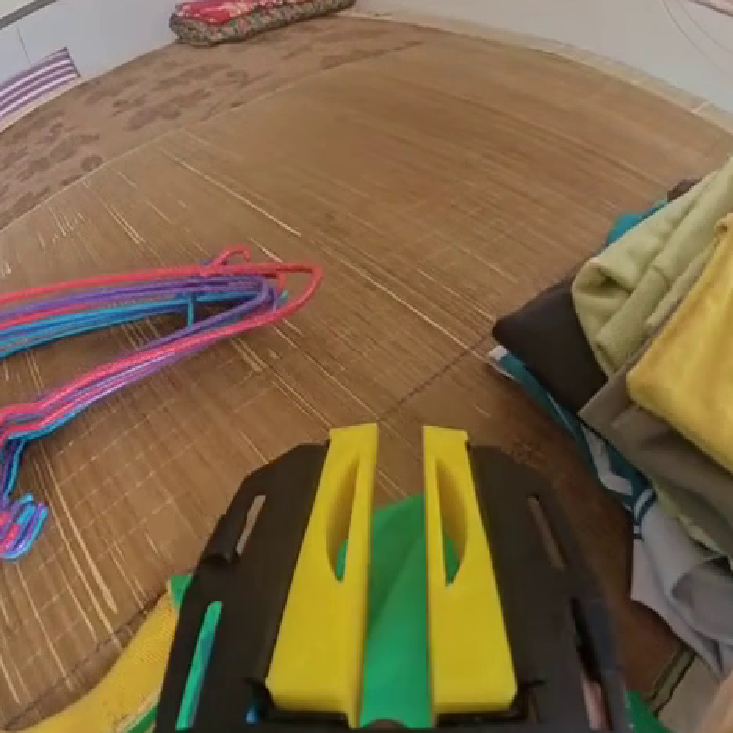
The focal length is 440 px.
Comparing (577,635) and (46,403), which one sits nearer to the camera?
(577,635)

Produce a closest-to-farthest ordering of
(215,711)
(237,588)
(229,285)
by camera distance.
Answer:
1. (215,711)
2. (237,588)
3. (229,285)

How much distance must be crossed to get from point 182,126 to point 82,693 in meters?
0.86

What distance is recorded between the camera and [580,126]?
0.63 metres

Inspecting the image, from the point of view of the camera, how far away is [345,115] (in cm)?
67.1

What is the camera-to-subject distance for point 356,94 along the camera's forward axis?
732mm

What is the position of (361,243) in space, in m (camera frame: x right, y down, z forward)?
(-0.007, -0.127, 0.451)

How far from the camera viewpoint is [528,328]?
0.823 feet

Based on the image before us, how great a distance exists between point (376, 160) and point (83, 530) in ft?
1.74

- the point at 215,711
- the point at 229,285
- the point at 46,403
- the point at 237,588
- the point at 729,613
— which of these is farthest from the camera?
the point at 229,285

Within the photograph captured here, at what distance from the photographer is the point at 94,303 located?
1.184ft

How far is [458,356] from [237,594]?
30.1 cm

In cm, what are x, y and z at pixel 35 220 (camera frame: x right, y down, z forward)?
(-54.0, -25.3, 59.6)

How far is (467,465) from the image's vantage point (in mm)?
102

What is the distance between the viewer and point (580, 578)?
69 mm

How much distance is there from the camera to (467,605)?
0.07 metres

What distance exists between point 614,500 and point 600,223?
33.9cm

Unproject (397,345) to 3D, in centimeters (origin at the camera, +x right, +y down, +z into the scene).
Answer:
(2.5, -1.8, 36.3)

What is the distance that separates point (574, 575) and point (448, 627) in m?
0.03

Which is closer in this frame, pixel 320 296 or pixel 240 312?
pixel 240 312

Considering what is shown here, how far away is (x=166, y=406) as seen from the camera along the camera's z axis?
0.34 meters

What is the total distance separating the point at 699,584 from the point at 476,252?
35.0 cm

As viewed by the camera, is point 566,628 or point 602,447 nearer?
point 566,628
